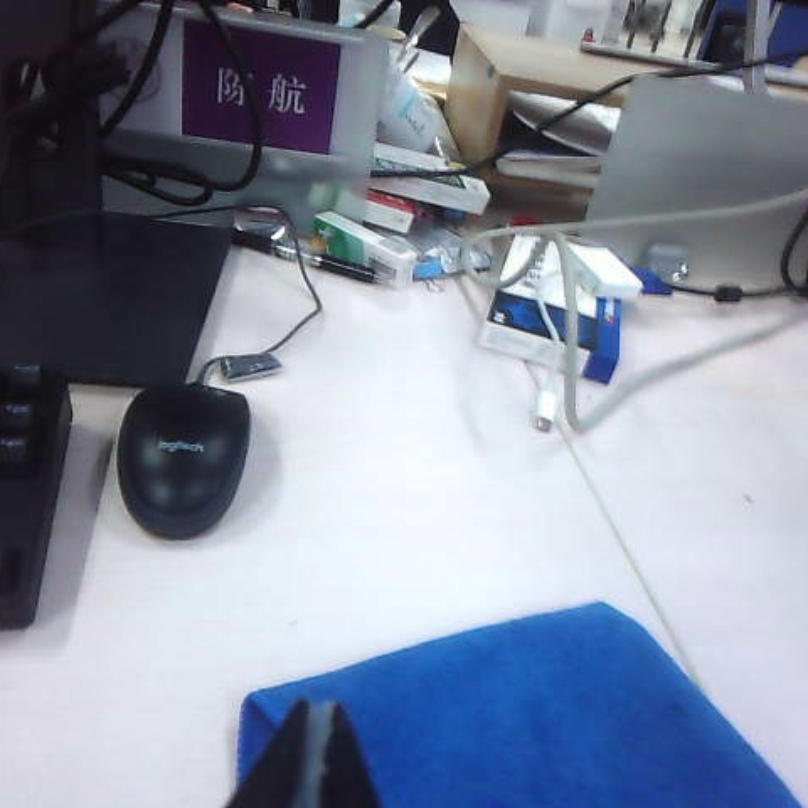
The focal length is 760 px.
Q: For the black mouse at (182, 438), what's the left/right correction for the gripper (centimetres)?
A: left 9.4 cm
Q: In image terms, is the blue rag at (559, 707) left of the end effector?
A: nope
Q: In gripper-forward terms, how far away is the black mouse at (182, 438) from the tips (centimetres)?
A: 24.7 cm
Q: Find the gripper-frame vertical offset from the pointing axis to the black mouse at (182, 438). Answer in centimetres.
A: down 11.2 cm
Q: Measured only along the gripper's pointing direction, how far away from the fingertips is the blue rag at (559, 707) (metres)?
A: 0.142 m
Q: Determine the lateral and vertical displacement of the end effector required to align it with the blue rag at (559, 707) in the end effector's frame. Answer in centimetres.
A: right 7.3 cm, then down 17.0 cm
